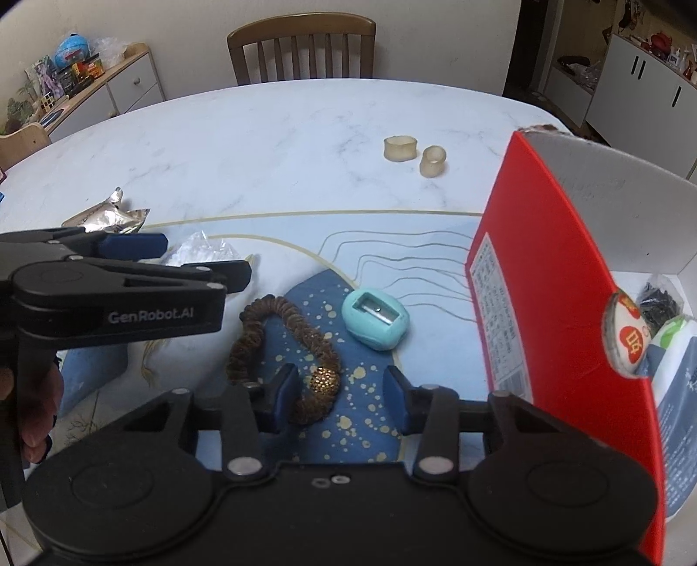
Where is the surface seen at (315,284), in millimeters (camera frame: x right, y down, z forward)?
(-18, -9, 209)

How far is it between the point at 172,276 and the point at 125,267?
2.3cm

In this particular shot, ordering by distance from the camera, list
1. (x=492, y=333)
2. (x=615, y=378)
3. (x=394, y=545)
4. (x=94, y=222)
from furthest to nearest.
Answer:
(x=94, y=222), (x=492, y=333), (x=615, y=378), (x=394, y=545)

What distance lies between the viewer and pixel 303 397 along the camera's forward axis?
0.162 metres

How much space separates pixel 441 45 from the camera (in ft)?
2.709

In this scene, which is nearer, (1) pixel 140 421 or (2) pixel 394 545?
(2) pixel 394 545

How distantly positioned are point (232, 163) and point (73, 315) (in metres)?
0.248

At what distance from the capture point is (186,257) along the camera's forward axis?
206 mm

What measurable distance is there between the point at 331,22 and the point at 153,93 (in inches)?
26.03

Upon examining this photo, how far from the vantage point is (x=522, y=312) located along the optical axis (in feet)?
0.436

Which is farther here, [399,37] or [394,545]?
[399,37]

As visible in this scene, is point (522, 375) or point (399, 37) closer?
point (522, 375)

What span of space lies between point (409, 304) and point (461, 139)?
22.5 centimetres

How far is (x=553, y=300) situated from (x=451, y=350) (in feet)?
0.273

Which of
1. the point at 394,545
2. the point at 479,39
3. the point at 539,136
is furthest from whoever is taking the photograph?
the point at 479,39

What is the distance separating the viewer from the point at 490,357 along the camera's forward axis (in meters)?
0.168

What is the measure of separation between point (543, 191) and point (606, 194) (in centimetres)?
9.5

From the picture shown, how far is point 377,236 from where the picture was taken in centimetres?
23.1

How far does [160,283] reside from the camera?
0.374 ft

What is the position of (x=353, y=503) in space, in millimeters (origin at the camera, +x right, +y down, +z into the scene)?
(2, 36, 48)

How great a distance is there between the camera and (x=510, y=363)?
0.144 metres

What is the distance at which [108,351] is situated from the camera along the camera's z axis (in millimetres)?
184

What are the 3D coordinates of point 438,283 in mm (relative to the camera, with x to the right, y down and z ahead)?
(63, -10, 208)
